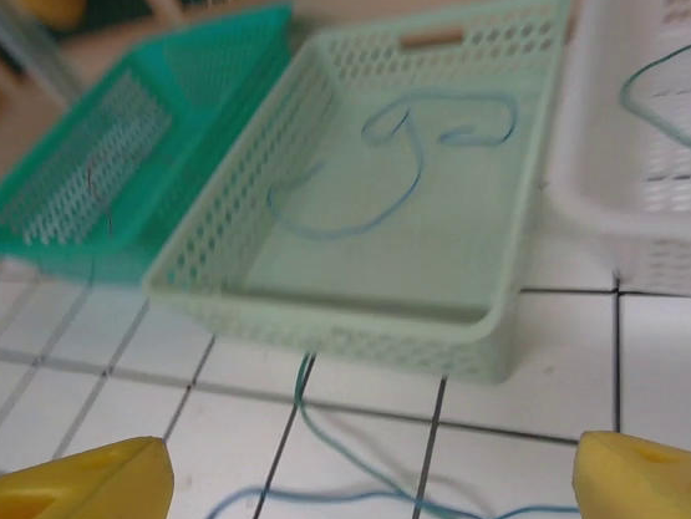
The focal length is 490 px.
depth of the point at 466,482:
26.6 centimetres
nearest pick (the point at 355,366, the bench @ 560,397):
The bench @ 560,397
closer to viewer the point at 395,41 vs the point at 135,263:
The point at 135,263
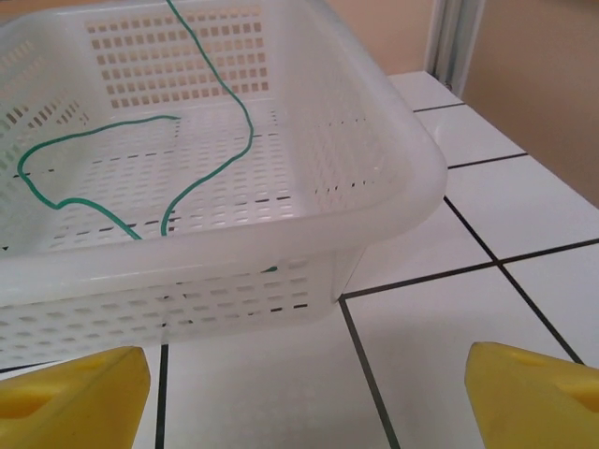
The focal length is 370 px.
depth of the point at 253,365:
18.6 centimetres
nearest pick (the point at 143,417, the white basket @ 282,235):
The white basket @ 282,235
closer to viewer the point at 516,109 vs the point at 482,292:
The point at 482,292
